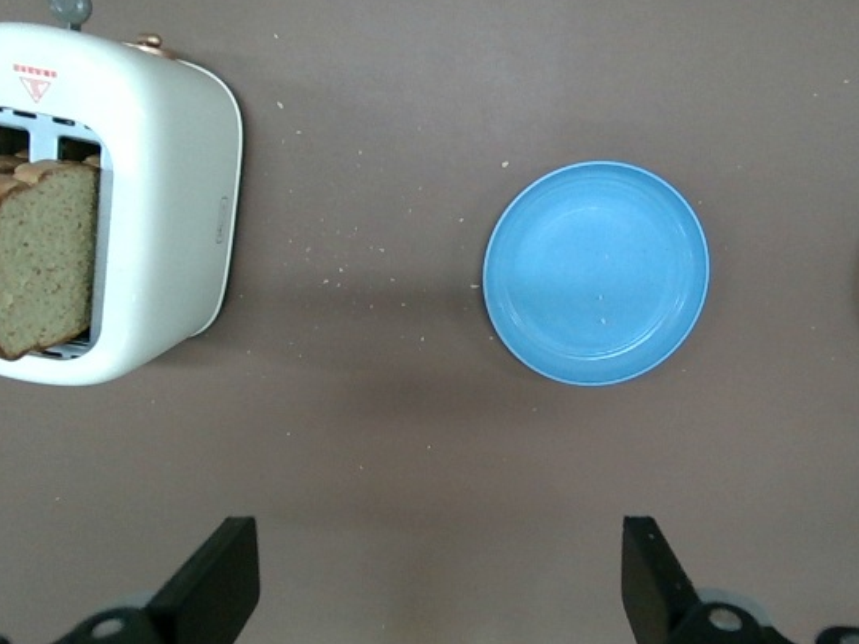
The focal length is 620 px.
Were the blue plate located at (595, 273) exchanged with an item placed at the very middle of the picture, in which direction, right or left, would the item be carried?
Right
After mirroring the image top-to-bottom, is the blue plate located at (595, 273) on the left or right side?
Right
